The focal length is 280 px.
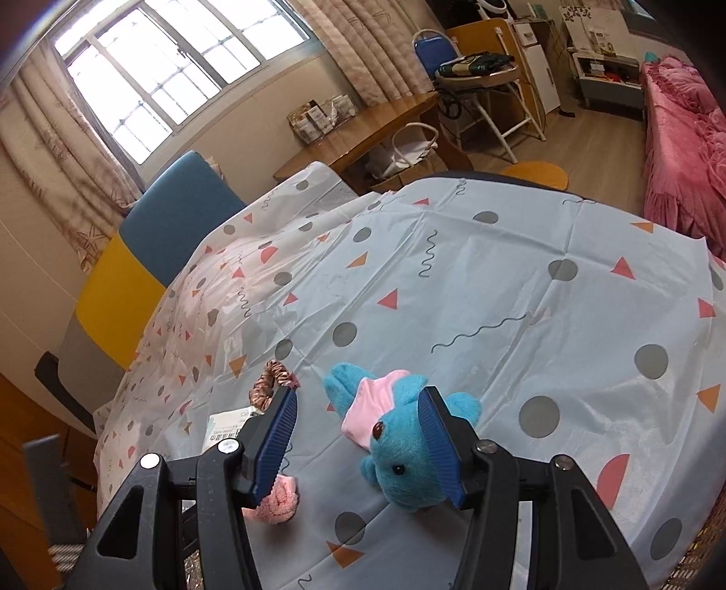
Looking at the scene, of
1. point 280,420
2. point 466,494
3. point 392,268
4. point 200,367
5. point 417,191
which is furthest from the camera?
point 200,367

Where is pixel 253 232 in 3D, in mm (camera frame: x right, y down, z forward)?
(-245, -200, 611)

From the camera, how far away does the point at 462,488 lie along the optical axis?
0.063 metres

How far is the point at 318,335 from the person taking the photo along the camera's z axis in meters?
0.327

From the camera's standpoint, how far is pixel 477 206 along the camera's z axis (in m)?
0.303

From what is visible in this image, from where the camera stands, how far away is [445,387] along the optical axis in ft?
0.690

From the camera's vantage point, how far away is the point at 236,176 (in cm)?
97.4

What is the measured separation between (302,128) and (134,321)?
3.247ft

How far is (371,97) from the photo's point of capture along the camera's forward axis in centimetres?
92.9

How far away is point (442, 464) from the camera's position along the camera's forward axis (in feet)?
0.268

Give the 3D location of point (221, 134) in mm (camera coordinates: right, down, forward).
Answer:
(-552, -745, 862)

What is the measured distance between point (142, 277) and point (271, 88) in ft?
3.028

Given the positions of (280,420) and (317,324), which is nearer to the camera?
(280,420)

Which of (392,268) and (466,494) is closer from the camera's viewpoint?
(466,494)

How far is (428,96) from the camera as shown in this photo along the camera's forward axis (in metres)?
0.675

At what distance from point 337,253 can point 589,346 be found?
0.342 m

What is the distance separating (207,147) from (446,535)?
1290 millimetres
